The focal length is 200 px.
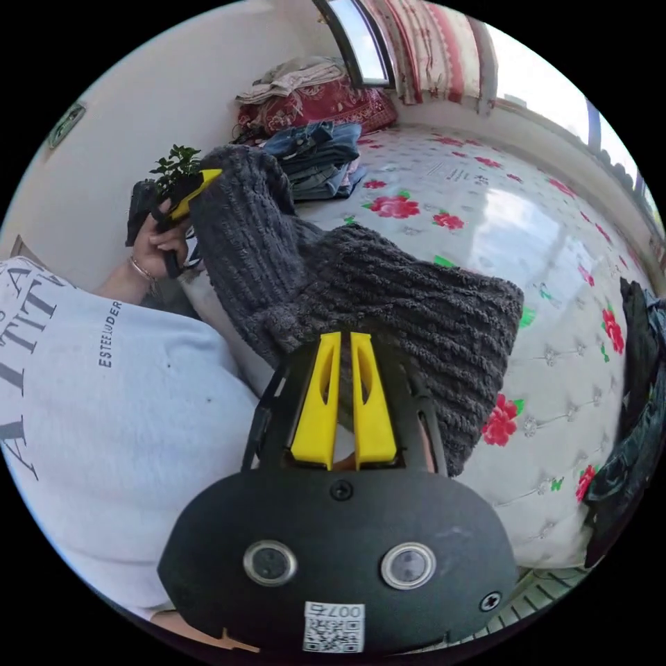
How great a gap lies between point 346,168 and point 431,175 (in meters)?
0.344

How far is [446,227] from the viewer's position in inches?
16.02

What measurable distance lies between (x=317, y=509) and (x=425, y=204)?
2.218 ft

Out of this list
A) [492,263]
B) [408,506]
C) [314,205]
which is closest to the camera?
[408,506]

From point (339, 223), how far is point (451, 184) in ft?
1.502

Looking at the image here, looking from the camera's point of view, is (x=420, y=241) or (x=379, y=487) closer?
(x=379, y=487)

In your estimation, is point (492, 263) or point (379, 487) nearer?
point (379, 487)

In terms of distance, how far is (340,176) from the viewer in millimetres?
500

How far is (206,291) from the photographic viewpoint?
52.5 cm

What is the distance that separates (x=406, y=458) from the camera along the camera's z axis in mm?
56

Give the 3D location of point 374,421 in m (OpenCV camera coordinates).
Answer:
(0.016, 0.031, 0.069)

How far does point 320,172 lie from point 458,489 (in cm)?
71.6

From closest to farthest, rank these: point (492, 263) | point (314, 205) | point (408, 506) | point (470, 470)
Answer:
point (408, 506) < point (470, 470) < point (492, 263) < point (314, 205)

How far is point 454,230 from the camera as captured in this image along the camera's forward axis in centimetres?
39.7

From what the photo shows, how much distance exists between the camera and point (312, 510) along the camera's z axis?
0.040 m

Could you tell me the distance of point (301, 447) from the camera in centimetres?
6.2

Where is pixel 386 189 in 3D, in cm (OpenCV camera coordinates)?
(18.5, -50.6, 53.8)

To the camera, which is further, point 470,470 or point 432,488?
point 470,470

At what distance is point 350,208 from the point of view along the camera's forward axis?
1.737ft

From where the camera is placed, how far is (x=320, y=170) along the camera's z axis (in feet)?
1.553

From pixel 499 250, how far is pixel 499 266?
61 mm

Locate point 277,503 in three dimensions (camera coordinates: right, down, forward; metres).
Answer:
(-0.015, 0.044, 0.041)

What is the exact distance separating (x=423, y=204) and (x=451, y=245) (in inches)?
7.91
